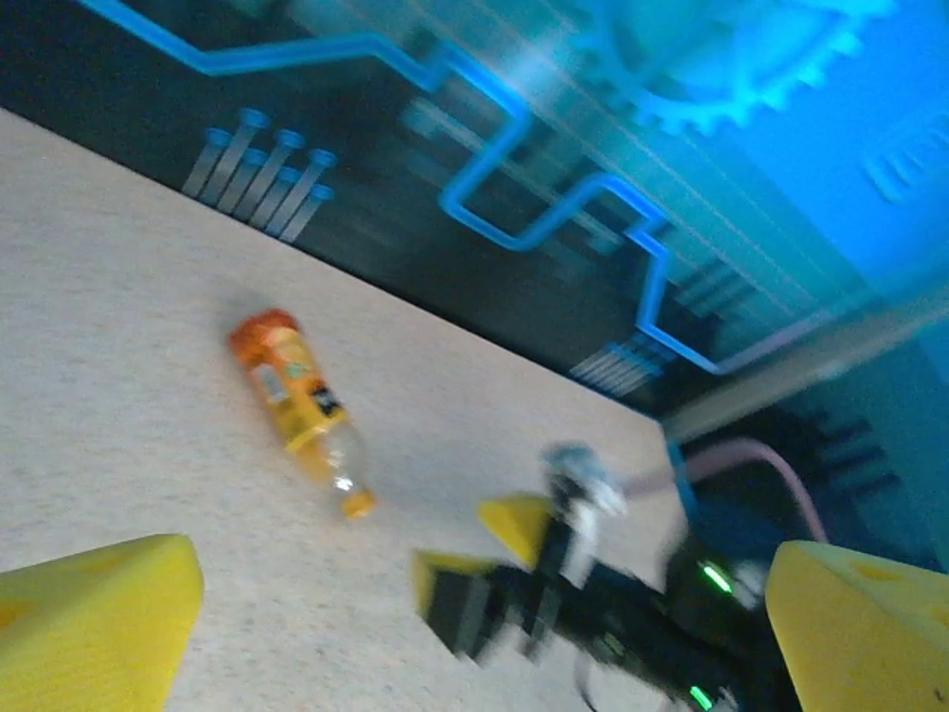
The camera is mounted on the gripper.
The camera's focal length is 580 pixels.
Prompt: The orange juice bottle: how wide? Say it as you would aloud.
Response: six centimetres

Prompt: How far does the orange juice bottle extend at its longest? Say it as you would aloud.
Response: twenty centimetres

